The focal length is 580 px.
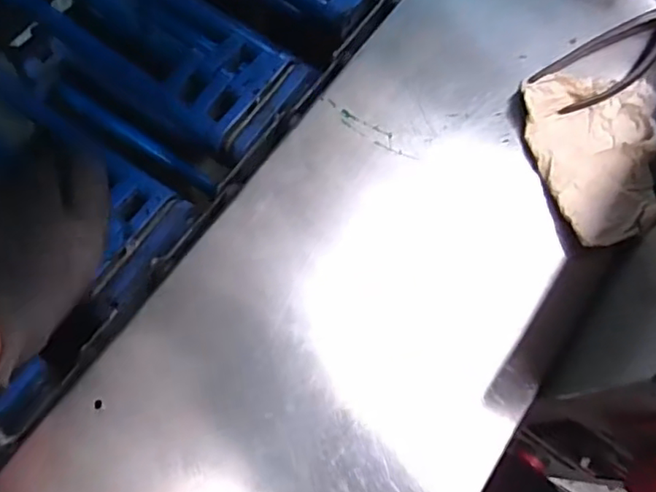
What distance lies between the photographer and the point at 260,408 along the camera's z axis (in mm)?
519

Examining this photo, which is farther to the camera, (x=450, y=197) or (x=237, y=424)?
(x=237, y=424)

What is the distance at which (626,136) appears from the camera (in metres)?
0.39

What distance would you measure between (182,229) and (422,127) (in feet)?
0.60

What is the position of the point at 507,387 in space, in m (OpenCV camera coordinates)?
(0.110, 0.086, 0.356)

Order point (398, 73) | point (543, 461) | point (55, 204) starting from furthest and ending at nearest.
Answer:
1. point (543, 461)
2. point (398, 73)
3. point (55, 204)

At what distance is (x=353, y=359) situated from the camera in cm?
49.6

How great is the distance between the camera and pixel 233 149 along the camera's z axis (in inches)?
16.80

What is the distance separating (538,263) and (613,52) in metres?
0.17

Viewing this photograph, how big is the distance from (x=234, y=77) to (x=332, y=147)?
11.0cm

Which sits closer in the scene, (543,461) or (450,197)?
(450,197)

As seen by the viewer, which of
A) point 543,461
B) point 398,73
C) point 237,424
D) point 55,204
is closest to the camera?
point 55,204

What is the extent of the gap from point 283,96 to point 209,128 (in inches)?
2.35

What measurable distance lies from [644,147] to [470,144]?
118 millimetres

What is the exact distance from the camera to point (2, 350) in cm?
31.5

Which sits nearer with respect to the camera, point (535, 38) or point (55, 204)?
point (55, 204)

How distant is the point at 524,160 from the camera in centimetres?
39.6

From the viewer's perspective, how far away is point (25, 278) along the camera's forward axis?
336 mm

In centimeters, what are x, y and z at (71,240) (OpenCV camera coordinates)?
(-15.8, -0.4, 36.8)

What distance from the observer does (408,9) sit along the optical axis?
439 millimetres

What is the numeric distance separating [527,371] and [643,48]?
0.26m

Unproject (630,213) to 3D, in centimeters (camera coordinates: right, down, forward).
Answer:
(19.8, -2.2, 37.3)

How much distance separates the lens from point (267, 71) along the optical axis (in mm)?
447
